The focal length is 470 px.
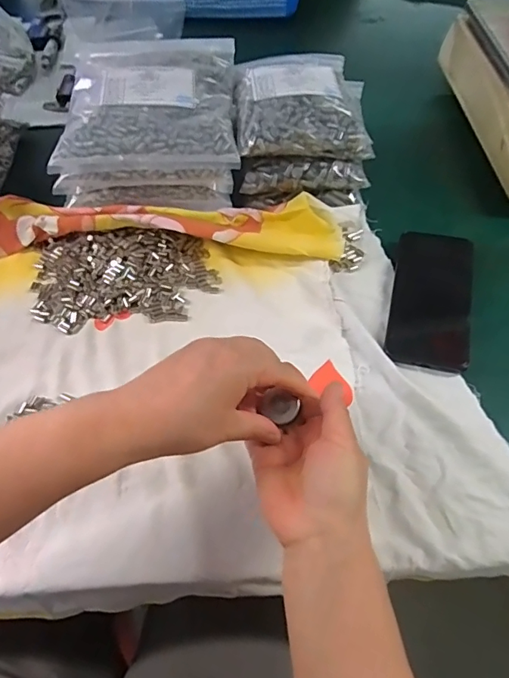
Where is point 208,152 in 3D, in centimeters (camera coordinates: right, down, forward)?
(-4.6, -19.0, 48.4)

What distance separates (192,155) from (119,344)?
0.206 meters

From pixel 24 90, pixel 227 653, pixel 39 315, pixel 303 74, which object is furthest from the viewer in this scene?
pixel 24 90

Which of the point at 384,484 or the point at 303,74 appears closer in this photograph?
the point at 384,484

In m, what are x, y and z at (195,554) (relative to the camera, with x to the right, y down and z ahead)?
(-0.045, 0.162, 0.357)

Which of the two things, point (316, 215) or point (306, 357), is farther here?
point (316, 215)

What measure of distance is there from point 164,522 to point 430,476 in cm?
21.5

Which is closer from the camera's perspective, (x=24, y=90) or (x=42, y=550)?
(x=42, y=550)

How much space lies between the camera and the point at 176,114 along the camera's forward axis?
1.645ft

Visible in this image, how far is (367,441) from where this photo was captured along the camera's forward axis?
404mm

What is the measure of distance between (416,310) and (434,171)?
1.003ft

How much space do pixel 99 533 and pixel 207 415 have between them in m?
0.152

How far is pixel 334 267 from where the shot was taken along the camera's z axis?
0.517 meters

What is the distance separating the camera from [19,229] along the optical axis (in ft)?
1.706

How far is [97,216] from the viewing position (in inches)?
19.85

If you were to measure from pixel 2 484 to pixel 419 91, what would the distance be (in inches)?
30.15

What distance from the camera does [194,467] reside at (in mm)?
392

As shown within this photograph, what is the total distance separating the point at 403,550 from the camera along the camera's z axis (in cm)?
35.6

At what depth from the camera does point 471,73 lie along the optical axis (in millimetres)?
614

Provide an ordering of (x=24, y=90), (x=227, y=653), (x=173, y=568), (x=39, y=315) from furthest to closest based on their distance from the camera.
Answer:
(x=24, y=90), (x=39, y=315), (x=227, y=653), (x=173, y=568)

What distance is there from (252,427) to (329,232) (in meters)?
0.268

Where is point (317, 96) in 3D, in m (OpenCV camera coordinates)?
(0.068, -0.263, 0.515)

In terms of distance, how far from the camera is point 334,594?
0.892ft
